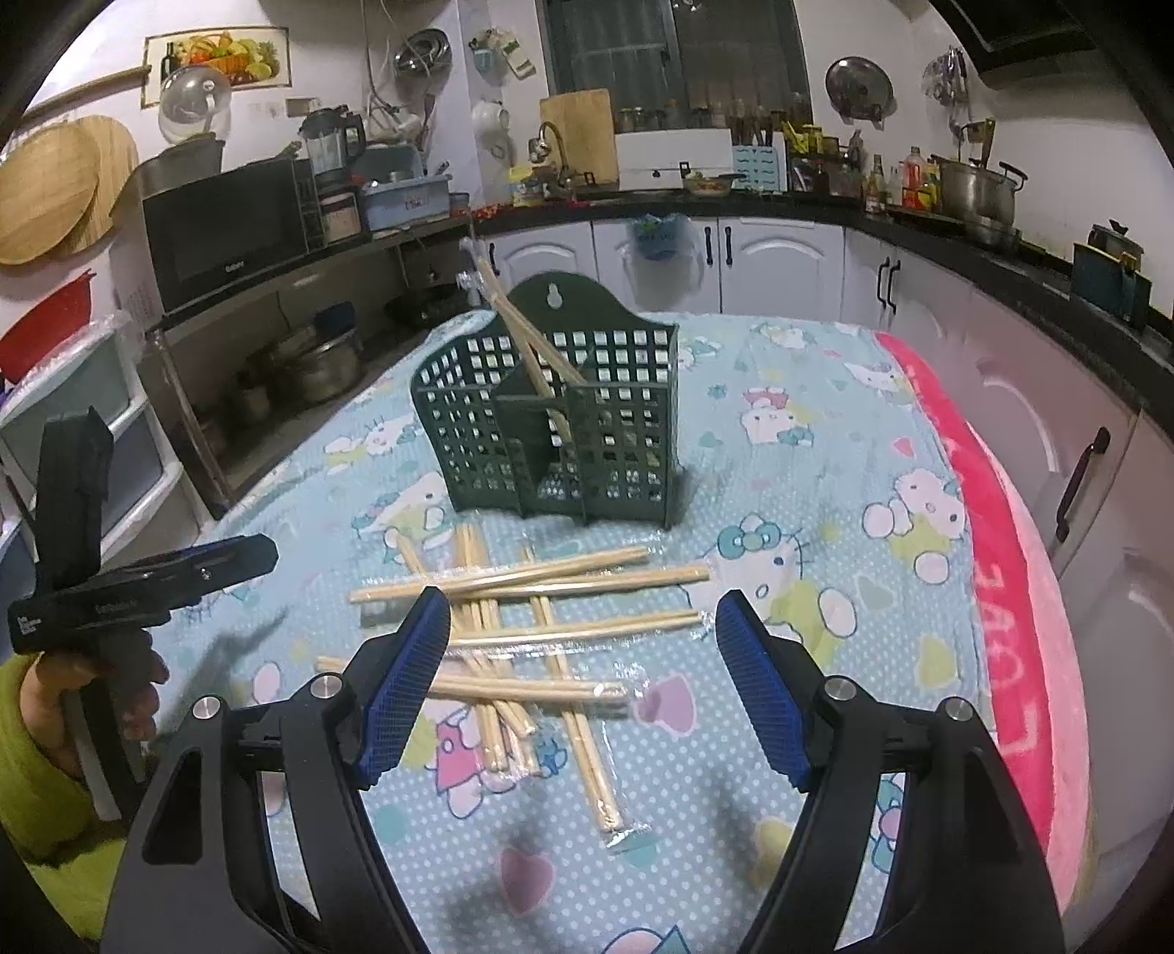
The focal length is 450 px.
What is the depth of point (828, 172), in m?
1.251
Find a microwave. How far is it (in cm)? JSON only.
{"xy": [250, 207], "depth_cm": 62.0}
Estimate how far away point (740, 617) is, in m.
0.104
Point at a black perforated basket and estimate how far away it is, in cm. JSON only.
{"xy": [503, 455], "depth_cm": 31.5}
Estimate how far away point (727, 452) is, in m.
0.369
